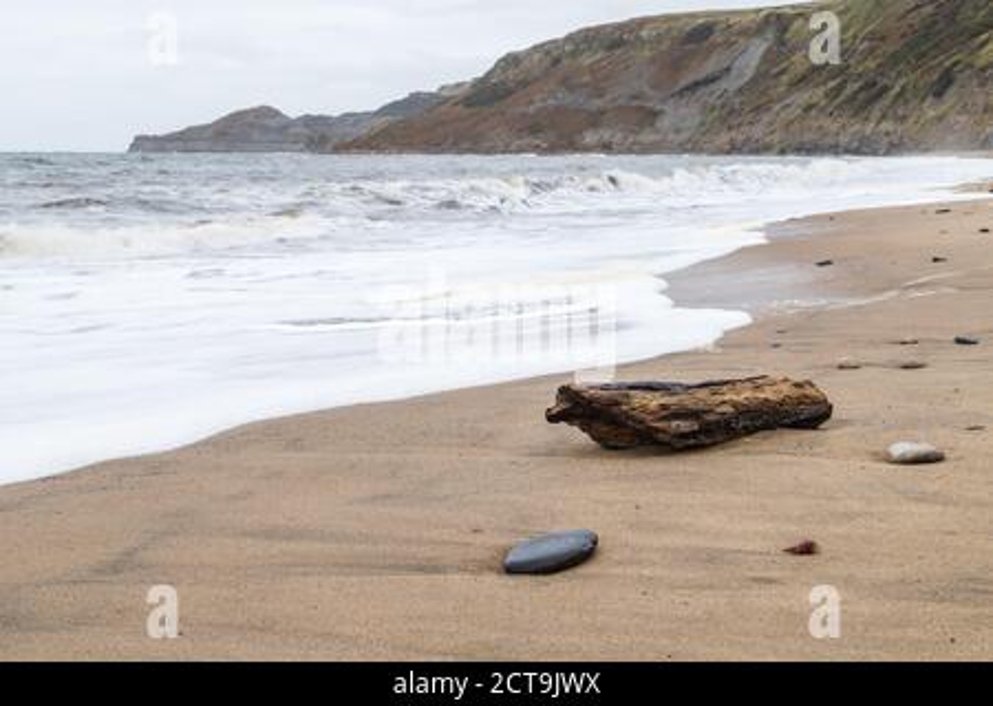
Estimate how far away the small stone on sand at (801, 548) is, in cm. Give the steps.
Endpoints: (782, 550), (820, 550)
True size ≈ 8.8 cm
Apparent size = 820 − 782 = 38 px
Focal length ≈ 1240 px
Depth = focal length × true size / apparent size = 1240 × 8.8 / 38 = 287.2 cm
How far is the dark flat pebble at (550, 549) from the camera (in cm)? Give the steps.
Endpoints: (501, 563), (598, 543)
True size ≈ 22.6 cm
Apparent size = √((598 − 501)² + (563 − 543)²) = 99 px
Depth = focal length × true size / apparent size = 1240 × 22.6 / 99 = 283.1 cm
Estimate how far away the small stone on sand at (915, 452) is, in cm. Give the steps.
Endpoints: (885, 452), (945, 453)
True size ≈ 16.8 cm
Apparent size = √((945 − 885)² + (453 − 452)²) = 60 px
Depth = focal length × true size / apparent size = 1240 × 16.8 / 60 = 347.2 cm
